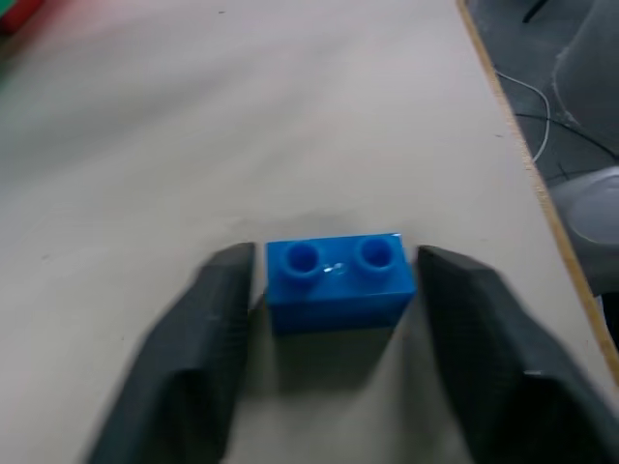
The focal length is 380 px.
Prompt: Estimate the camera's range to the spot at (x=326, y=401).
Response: It's about 8.8 cm away.

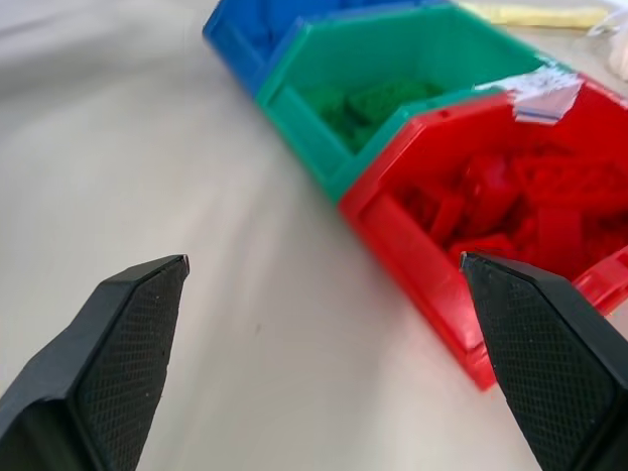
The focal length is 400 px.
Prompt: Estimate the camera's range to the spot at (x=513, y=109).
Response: It's about 23.4 cm away.

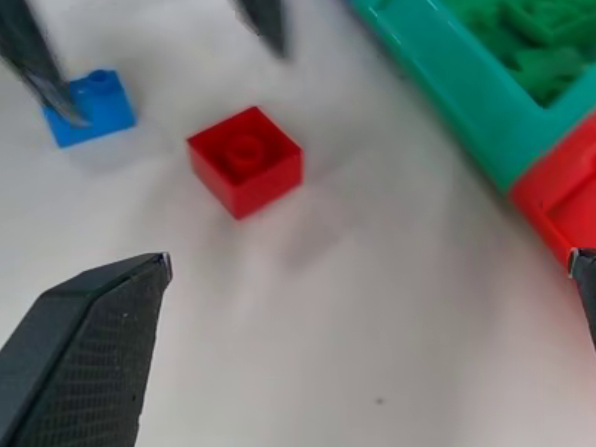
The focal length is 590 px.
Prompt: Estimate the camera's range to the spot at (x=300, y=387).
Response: It's about 18.9 cm away.

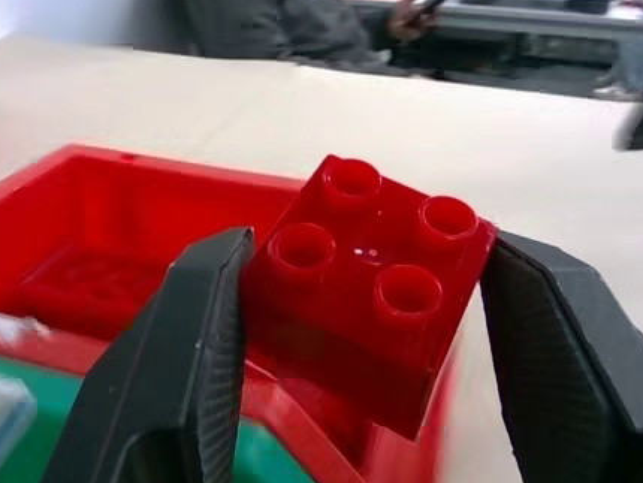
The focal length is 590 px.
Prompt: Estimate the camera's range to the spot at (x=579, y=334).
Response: It's about 6.7 cm away.

